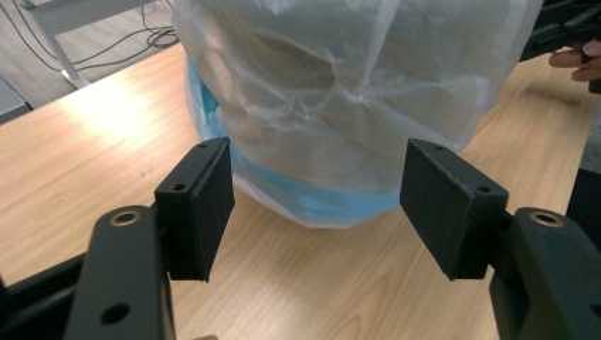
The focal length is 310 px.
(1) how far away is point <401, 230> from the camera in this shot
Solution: The camera sees point <401, 230> at a depth of 27.3cm.
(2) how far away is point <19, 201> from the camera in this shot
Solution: The camera sees point <19, 201> at a depth of 31.6cm.
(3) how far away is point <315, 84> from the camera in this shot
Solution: The camera sees point <315, 84> at a depth of 14.9cm.
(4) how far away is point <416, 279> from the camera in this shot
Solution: The camera sees point <416, 279> at a depth of 24.3cm.
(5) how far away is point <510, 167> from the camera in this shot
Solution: The camera sees point <510, 167> at a depth of 31.7cm.
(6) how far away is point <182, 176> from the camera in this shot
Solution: The camera sees point <182, 176> at a depth of 8.3cm.
